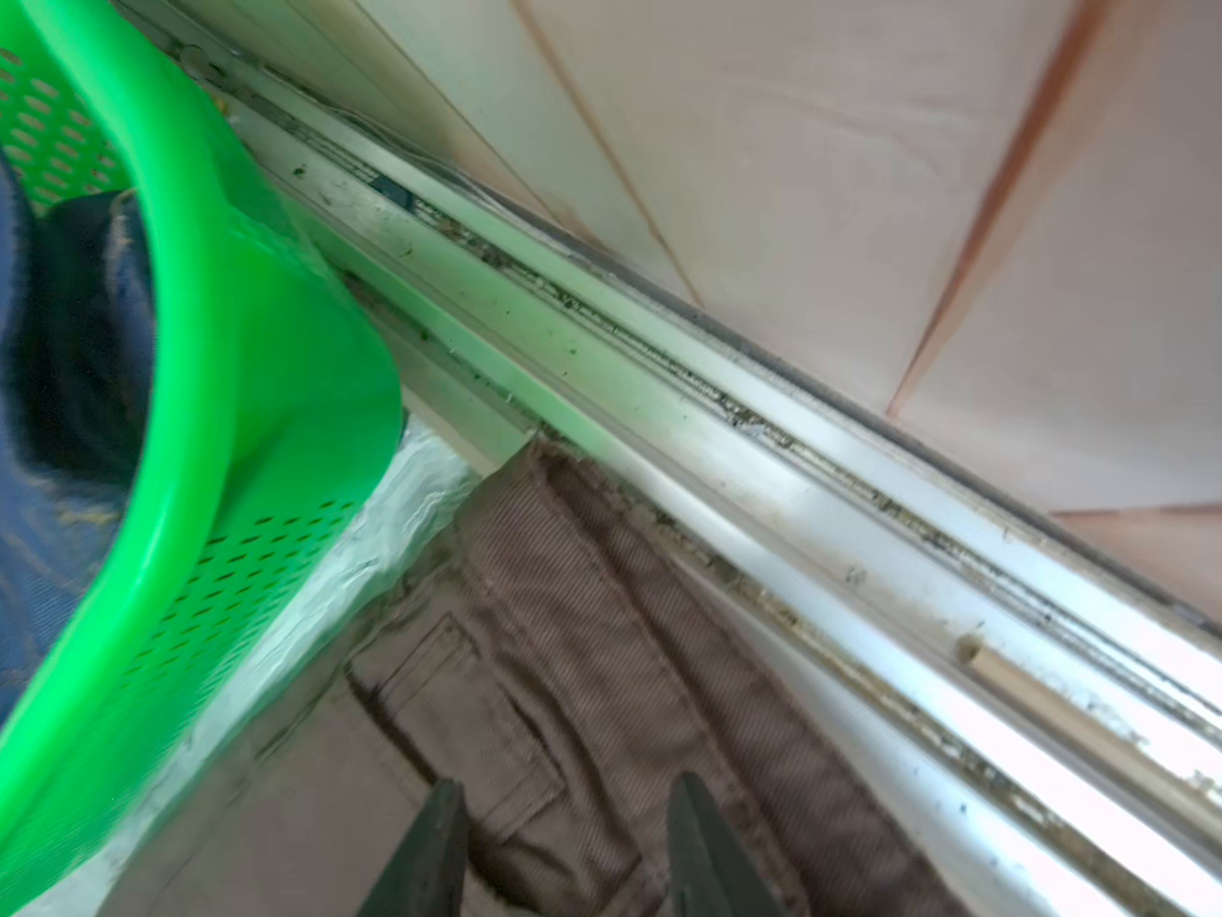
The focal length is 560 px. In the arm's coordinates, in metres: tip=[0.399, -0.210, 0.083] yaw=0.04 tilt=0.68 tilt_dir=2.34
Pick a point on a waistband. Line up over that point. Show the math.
Waistband: pixel (580, 562)
Where the gripper would land: (668, 695)
Gap right in the image ≈ -0.025 m
Gap up in the image ≈ 0.033 m
Image right, in the arm's axes = (cos(yaw), sin(yaw)) = (cos(0.04), sin(0.04)) = (0.999, 0.040)
Image up, in the arm's axes = (-sin(yaw), cos(yaw)) = (-0.040, 0.999)
Move = gap right × image right + gap up × image up = -0.025 × (0.999, 0.040) + 0.033 × (-0.040, 0.999) = (-0.026, 0.032) m
Goal = tip + move = (0.399, -0.210) + (-0.026, 0.032) = (0.373, -0.178) m
Distance to move = √((-0.026)² + 0.032²) = 0.041 m
Lined up before the move (within 0.02 m)? 0.041 ≥ 0.02, so no
